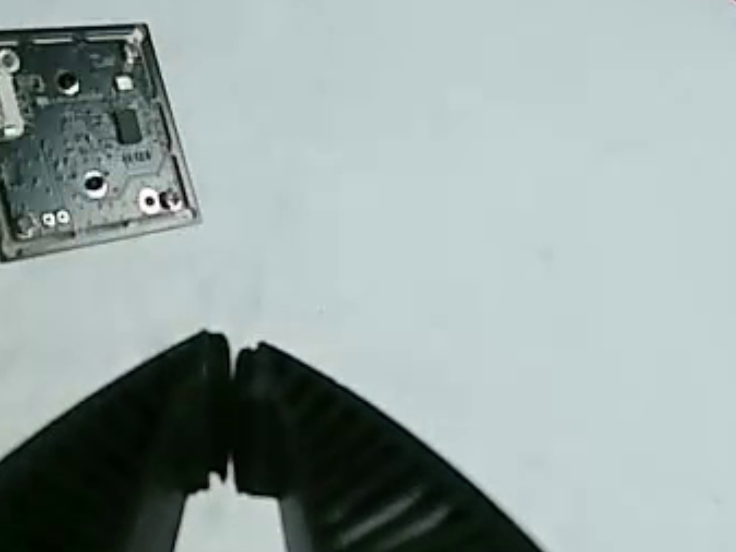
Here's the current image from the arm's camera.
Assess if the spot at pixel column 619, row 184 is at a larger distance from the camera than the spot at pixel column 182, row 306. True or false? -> true
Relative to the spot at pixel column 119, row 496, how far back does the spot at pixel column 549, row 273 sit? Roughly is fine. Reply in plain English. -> The spot at pixel column 549, row 273 is farther by 33 cm.
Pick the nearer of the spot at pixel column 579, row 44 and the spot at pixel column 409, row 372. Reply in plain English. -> The spot at pixel column 409, row 372.
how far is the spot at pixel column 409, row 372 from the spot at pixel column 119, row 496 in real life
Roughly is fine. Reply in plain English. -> About 28 cm, straight-line.
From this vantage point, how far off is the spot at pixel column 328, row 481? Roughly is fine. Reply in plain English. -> Roughly 11 cm from the viewpoint.
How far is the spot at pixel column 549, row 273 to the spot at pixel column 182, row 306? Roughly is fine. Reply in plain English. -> roughly 17 cm
